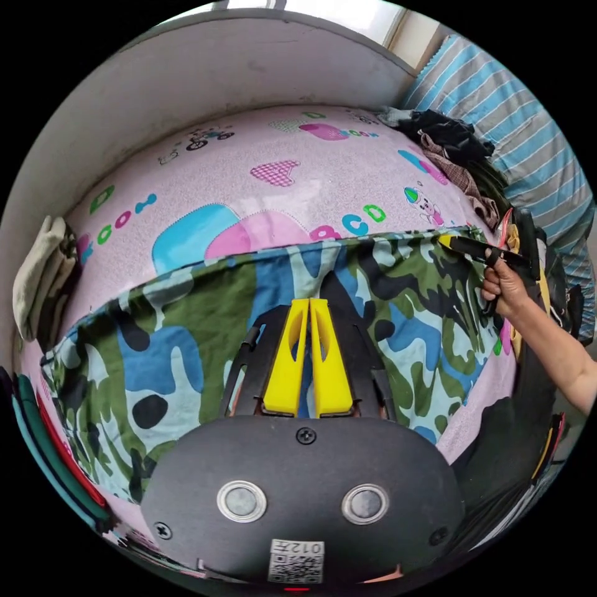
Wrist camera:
Operator: Checking: how far is pixel [308, 213] from my camera right now?
Robot: 25.7 cm
Operator: Checking: how far is pixel [392, 177] from my camera right now?
Robot: 34.1 cm
Operator: Checking: how far is pixel [236, 337] from my camera right now?
Robot: 17.8 cm
Operator: Checking: how far is pixel [431, 385] from my camera right now?
Robot: 18.5 cm
